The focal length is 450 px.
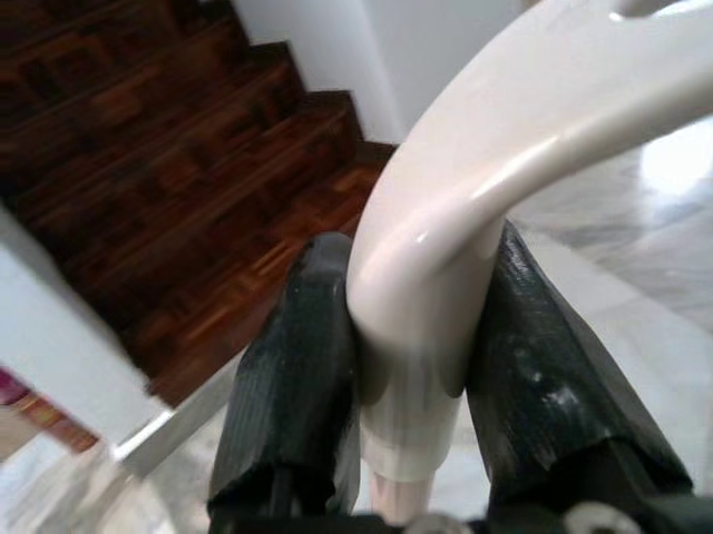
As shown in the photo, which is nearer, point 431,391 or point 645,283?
point 431,391

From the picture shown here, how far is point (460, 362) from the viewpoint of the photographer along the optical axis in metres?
0.070

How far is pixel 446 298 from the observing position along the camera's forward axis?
60mm

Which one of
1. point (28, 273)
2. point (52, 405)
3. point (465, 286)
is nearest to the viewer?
point (465, 286)

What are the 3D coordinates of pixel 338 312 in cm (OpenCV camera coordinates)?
(-0.3, 0.8, 6.7)

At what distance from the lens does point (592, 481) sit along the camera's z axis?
0.238 ft

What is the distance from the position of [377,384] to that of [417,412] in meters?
0.012

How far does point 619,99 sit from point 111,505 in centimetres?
120.5

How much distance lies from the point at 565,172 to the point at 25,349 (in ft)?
3.254

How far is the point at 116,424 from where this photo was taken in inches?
37.01

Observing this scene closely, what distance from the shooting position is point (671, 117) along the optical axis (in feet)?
0.219

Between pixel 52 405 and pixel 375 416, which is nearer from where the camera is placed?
pixel 375 416

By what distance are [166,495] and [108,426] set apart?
189 mm

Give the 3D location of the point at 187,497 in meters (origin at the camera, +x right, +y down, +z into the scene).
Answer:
(-0.346, 0.488, 0.919)

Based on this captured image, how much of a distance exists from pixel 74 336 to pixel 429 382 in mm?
958

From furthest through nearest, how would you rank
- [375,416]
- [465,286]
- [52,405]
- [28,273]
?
[52,405] → [28,273] → [375,416] → [465,286]

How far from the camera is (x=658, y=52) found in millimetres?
65

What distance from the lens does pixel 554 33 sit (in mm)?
80

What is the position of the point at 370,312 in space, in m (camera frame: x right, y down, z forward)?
(0.002, 0.007, 0.065)

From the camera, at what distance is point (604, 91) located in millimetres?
69

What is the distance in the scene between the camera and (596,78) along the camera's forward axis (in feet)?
0.230
